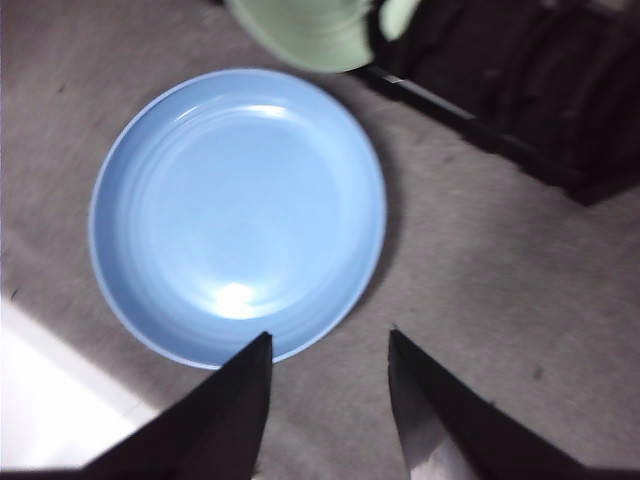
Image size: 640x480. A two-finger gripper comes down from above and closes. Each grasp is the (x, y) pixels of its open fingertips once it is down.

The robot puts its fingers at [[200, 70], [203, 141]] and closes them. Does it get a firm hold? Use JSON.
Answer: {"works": true}

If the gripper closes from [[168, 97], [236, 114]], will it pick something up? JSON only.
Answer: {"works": false, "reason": "slips"}

